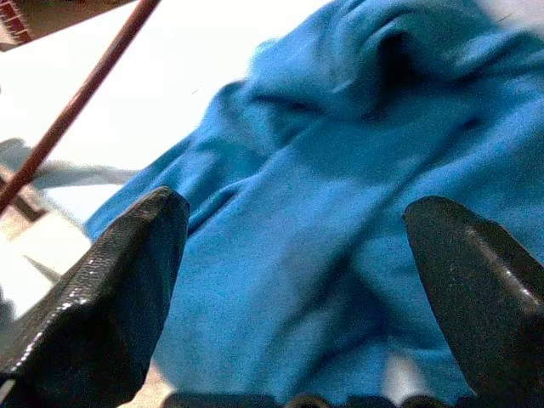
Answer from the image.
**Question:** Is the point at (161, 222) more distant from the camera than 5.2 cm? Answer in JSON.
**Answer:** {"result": true}

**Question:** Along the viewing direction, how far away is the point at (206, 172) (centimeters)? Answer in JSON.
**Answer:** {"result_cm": 17.7}

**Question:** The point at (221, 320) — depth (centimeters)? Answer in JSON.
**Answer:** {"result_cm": 13.2}

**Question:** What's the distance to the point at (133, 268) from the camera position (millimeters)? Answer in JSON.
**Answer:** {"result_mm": 65}

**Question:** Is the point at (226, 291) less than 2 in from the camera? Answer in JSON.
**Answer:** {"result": false}

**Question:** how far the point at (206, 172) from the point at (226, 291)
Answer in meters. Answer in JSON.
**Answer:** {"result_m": 0.066}

